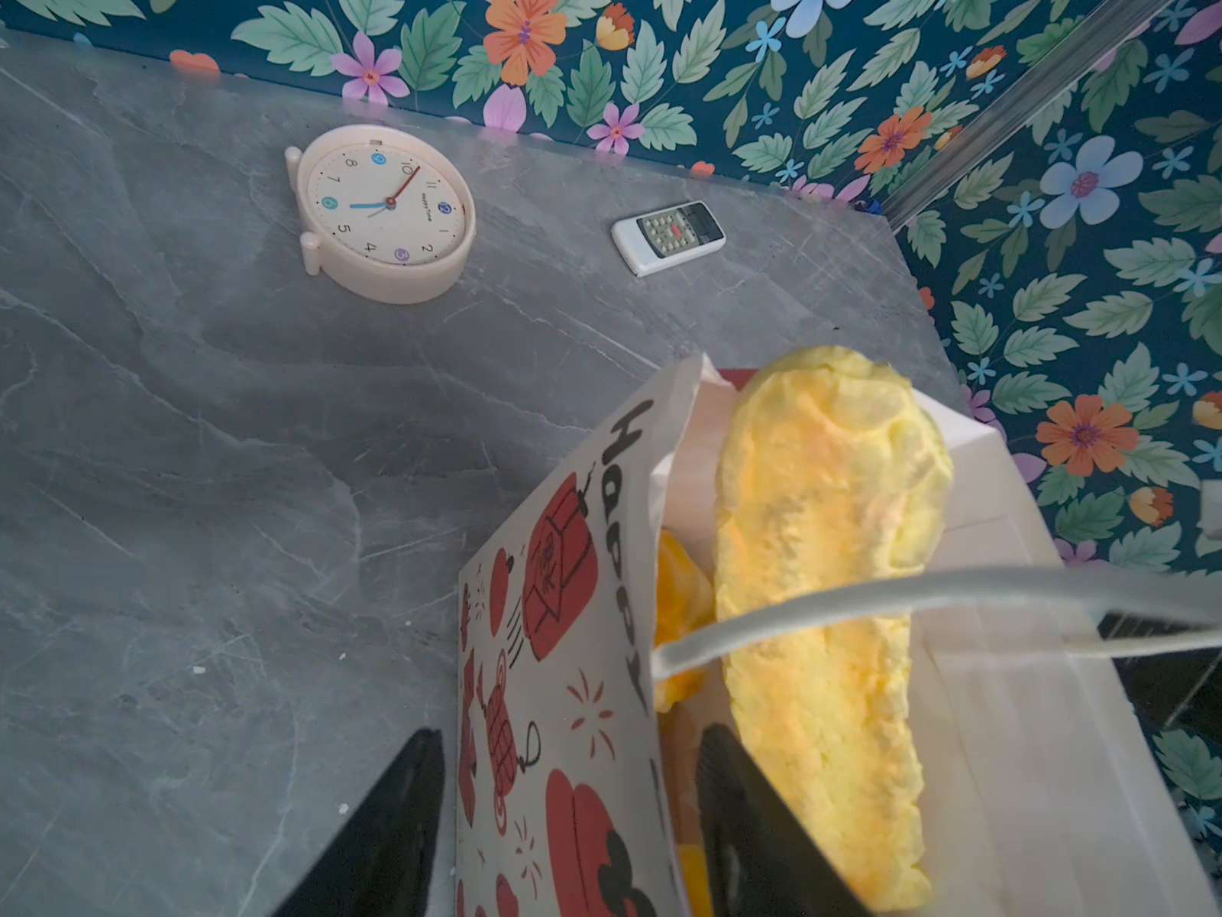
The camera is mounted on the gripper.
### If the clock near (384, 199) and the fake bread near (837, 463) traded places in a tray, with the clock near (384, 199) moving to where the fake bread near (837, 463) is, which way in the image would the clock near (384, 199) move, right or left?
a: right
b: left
a

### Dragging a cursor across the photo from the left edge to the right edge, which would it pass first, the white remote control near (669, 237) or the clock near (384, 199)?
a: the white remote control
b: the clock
b

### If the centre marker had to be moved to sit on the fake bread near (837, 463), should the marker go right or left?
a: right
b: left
a

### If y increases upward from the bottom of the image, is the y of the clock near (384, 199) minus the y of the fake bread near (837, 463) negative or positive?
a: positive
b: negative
a

